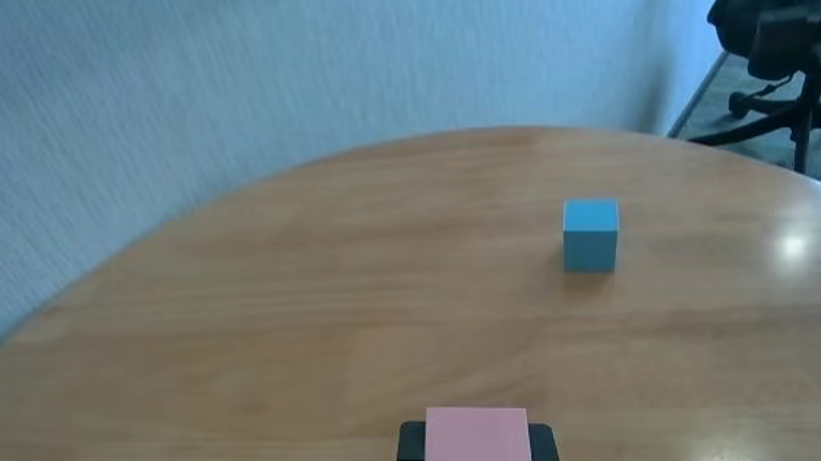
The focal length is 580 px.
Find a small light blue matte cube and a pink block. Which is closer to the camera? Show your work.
Small light blue matte cube: pixel (590, 218), depth ≈ 32.6 cm
Pink block: pixel (477, 448), depth ≈ 15.3 cm
Depths: 15.3 < 32.6
Answer: pink block
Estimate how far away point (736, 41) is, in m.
1.440
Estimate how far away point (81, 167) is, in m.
0.394
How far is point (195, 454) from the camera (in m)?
0.283
